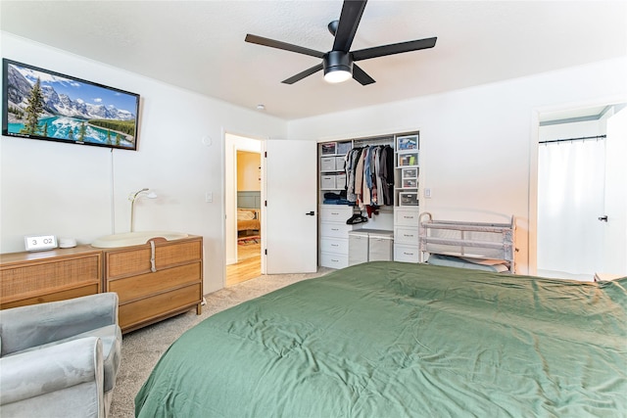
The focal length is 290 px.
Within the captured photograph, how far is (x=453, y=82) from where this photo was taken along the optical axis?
10.0 feet

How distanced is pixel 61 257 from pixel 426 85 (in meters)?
3.56

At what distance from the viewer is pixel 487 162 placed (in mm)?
3146

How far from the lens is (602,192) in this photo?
360 cm

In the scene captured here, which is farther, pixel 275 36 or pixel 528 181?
pixel 528 181

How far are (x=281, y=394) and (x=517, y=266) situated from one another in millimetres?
3159

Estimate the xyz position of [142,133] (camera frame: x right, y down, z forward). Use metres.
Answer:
(-1.68, -0.74, 2.85)

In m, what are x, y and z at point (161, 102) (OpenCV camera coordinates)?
(-1.58, -1.11, 3.00)

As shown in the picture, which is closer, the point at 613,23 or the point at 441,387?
the point at 441,387

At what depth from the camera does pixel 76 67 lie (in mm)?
2410

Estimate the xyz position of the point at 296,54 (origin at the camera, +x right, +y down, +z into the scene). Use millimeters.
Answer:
(-140, -1266, 2363)

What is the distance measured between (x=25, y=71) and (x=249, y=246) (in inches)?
191

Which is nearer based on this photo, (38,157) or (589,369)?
(589,369)

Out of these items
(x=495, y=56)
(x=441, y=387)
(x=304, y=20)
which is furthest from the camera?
(x=495, y=56)

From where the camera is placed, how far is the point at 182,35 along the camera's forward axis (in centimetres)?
210

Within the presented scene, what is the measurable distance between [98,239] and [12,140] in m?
0.91

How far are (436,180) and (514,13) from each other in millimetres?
1845

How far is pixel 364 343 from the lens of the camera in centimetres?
98

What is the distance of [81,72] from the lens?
2.43 metres

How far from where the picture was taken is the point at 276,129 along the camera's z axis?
14.7 ft

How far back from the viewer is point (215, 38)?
2.14m

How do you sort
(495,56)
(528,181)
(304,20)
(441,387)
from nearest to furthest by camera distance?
(441,387), (304,20), (495,56), (528,181)

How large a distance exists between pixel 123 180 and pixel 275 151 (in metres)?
2.05
